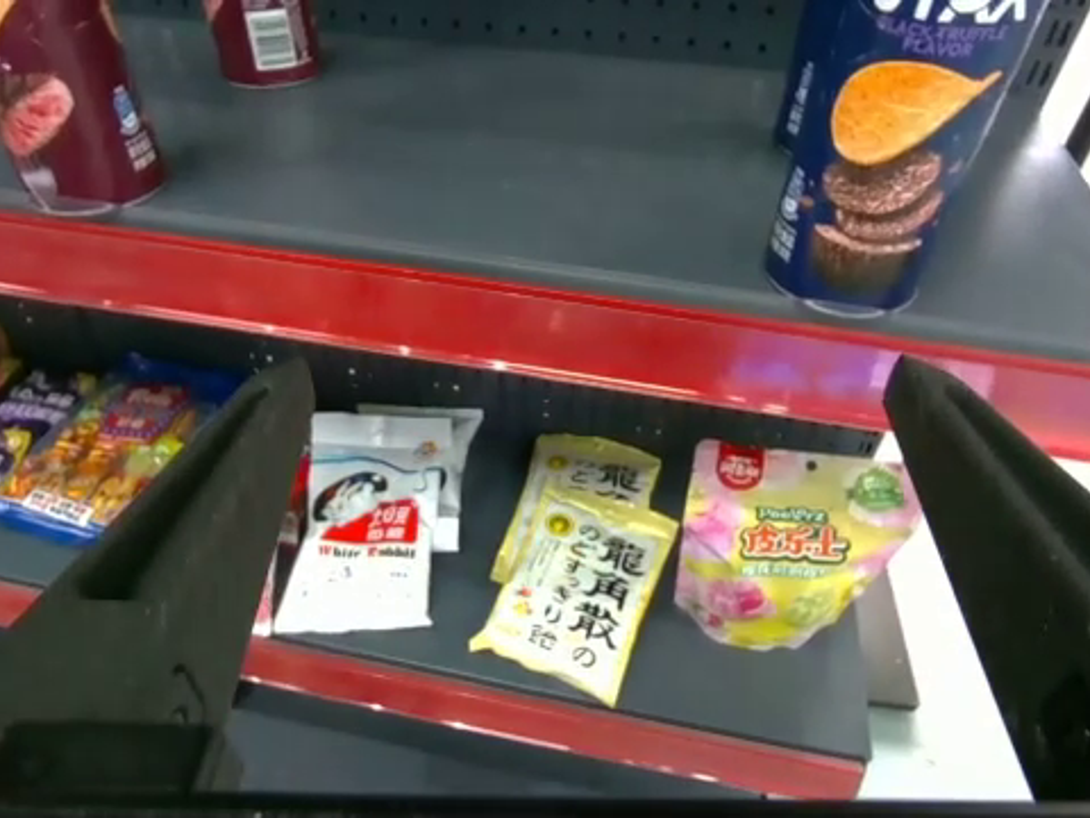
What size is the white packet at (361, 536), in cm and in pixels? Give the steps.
Real size ≈ 21.1 cm
Opposite edges: (351, 631), (375, 417)
Apparent size = √((375 - 351)² + (631 - 417)²) = 215 px
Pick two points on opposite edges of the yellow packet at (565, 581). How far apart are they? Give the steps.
Real size ≈ 11.9 cm
Opposite edges: (521, 564), (643, 613)
Apparent size = √((643 - 521)² + (613 - 564)²) = 131 px
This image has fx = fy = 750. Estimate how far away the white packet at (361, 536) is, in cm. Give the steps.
Distance from the camera = focal length × real size / apparent size = 750 × 21.1 / 215 = 73.6 cm
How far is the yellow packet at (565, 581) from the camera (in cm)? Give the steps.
Distance from the camera = focal length × real size / apparent size = 750 × 11.9 / 131 = 68.1 cm
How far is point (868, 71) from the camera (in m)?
0.253
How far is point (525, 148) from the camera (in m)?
0.430
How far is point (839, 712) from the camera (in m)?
0.639
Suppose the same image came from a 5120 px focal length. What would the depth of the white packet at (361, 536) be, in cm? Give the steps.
Distance from the camera = focal length × real size / apparent size = 5120 × 21.1 / 215 = 502.5 cm
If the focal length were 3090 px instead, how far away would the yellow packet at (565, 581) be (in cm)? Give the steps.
Distance from the camera = focal length × real size / apparent size = 3090 × 11.9 / 131 = 280.7 cm
